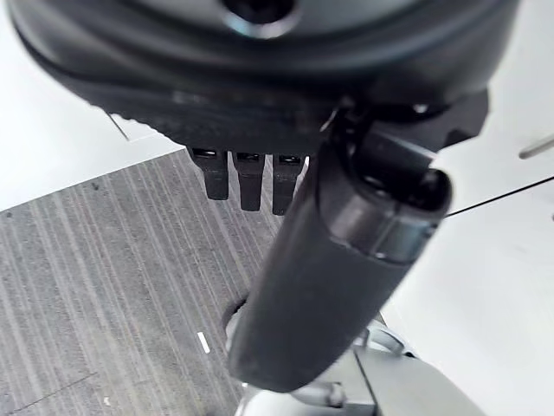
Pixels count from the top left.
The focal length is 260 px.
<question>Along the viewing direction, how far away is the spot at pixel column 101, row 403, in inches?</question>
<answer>22.3</answer>
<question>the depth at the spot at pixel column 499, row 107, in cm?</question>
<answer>25.6</answer>
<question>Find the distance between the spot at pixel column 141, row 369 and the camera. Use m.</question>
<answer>0.590</answer>
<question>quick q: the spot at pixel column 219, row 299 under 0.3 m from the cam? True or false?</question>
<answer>false</answer>
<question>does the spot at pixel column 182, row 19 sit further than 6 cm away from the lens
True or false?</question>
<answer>false</answer>
